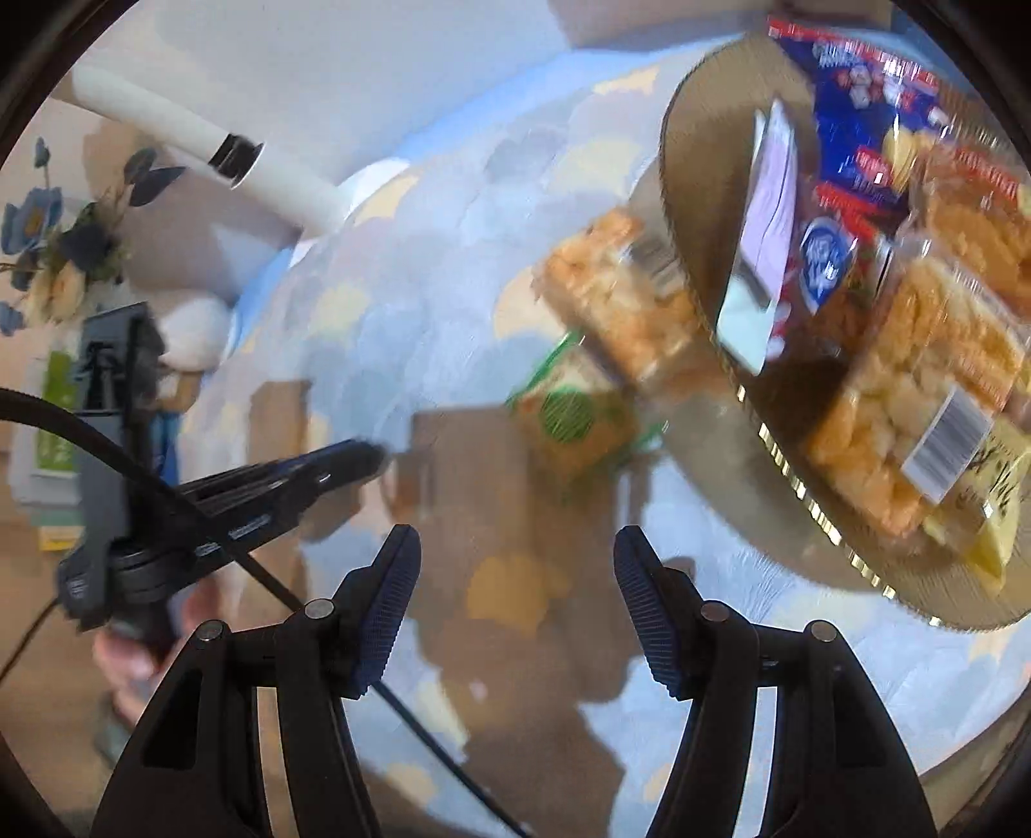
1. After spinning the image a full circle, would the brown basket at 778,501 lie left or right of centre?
Right.
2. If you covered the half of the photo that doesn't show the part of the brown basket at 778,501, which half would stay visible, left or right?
Right.
